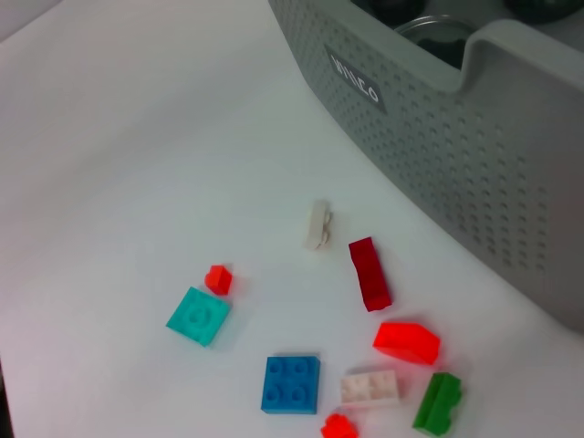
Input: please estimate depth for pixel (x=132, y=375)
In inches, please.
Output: 14.7 inches
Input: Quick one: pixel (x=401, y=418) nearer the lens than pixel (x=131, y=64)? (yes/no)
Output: Yes
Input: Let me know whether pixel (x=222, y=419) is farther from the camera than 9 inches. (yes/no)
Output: Yes
